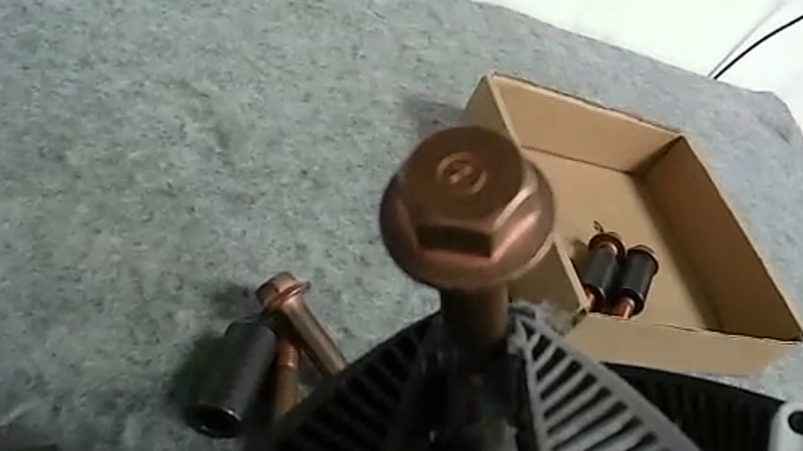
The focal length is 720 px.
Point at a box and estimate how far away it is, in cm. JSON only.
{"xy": [628, 174], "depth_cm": 46.9}
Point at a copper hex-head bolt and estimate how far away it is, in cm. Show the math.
Position in the image: (467, 211)
Opposite edges: (415, 149), (515, 278)
Apparent span = √((515 − 415)² + (278 − 149)²) = 163 px
Physical span ≈ 2.0 cm
Distance from the camera = focal length × physical span / apparent span = 720 × 2.0 / 163 = 8.8 cm
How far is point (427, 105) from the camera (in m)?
0.408
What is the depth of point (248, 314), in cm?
25.6
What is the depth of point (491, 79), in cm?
37.8
